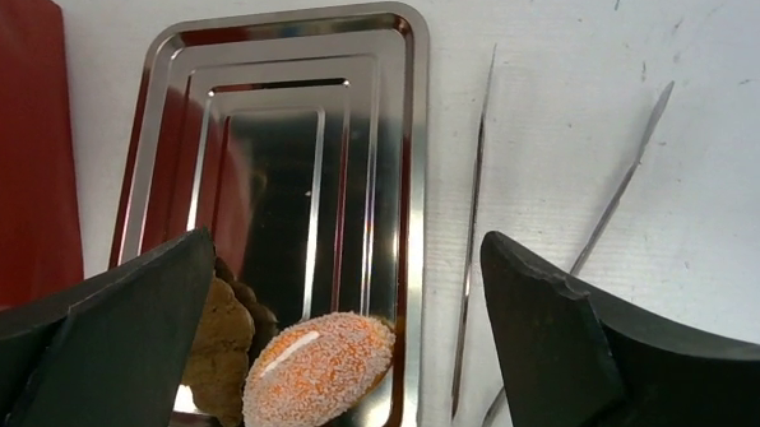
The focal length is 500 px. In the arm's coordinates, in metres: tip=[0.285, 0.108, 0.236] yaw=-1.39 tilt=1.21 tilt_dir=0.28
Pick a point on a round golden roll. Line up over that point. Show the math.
Round golden roll: at (324, 361)
Spot straight below the gripper: (434, 302)
Gap right in the picture ≈ -0.063 m
Gap up in the picture ≈ -0.039 m
Picture right, in the arm's axes = (cos(yaw), sin(yaw)) = (cos(-1.39), sin(-1.39)) = (0.180, -0.984)
Picture up, in the arm's axes = (-sin(yaw), cos(yaw)) = (0.984, 0.180)
Move = gap right · picture right + gap up · picture up = -0.063 · (0.180, -0.984) + (-0.039) · (0.984, 0.180) = (-0.050, 0.055) m
Goal = tip + move = (0.285, 0.108) + (-0.050, 0.055) = (0.235, 0.163) m
Length of the move = √((-0.050)² + 0.055²) = 0.074 m
Lined up to begin with (within 0.02 m)? 0.074 ≥ 0.02, so no
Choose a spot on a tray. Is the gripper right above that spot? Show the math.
Tray: at (279, 135)
Spot straight below the gripper: (434, 302)
Gap right in the picture ≈ -0.123 m
Gap up in the picture ≈ 0.135 m
Picture right, in the arm's axes = (cos(yaw), sin(yaw)) = (cos(-1.39), sin(-1.39)) = (0.180, -0.984)
Picture up, in the arm's axes = (-sin(yaw), cos(yaw)) = (0.984, 0.180)
Move = gap right · picture right + gap up · picture up = -0.123 · (0.180, -0.984) + 0.135 · (0.984, 0.180) = (0.111, 0.145) m
Goal = tip + move = (0.285, 0.108) + (0.111, 0.145) = (0.396, 0.253) m
Length of the move = √(0.111² + 0.145²) = 0.183 m
Lined up (within 0.02 m)? 0.183 ≥ 0.02, so no
